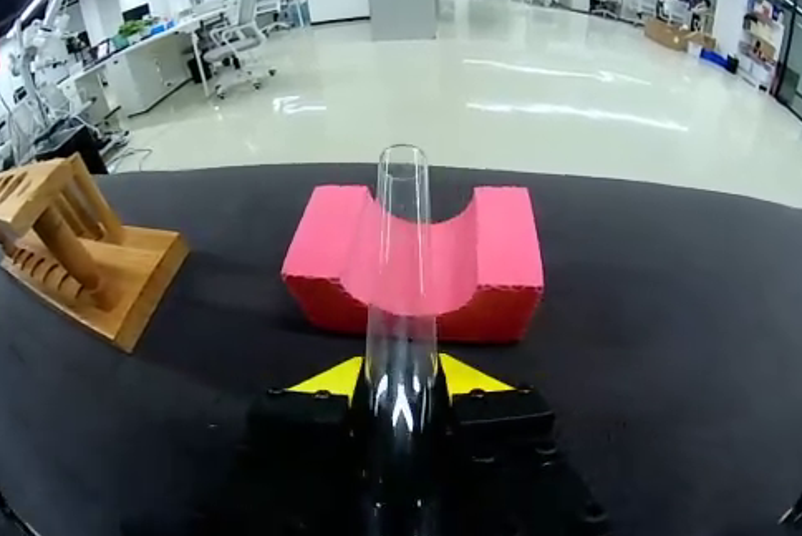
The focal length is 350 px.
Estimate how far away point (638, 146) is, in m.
1.758
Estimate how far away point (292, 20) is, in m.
4.147
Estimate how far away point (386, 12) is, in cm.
301.9
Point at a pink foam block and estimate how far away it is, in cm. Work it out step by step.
Position in the image: (483, 292)
Endpoints: (285, 263), (541, 265)
Span in pixels = √((541 - 285)² + (265 - 263)²) = 256 px
Physical span ≈ 7.8 cm
Depth = focal length × physical span / span in pixels = 350 × 7.8 / 256 = 10.7 cm
